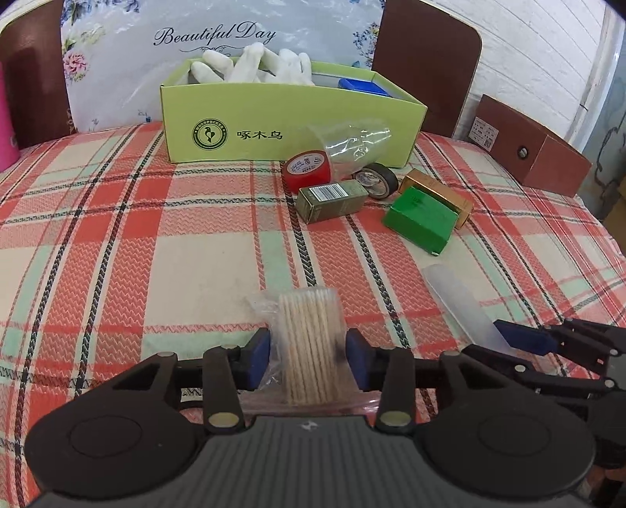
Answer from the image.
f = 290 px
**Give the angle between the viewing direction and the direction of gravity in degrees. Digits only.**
43

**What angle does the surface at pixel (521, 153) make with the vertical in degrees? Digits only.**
0

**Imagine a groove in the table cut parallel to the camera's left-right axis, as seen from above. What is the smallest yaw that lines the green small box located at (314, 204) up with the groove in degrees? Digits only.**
31

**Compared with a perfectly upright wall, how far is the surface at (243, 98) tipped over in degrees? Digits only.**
2

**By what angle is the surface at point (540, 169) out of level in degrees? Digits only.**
89

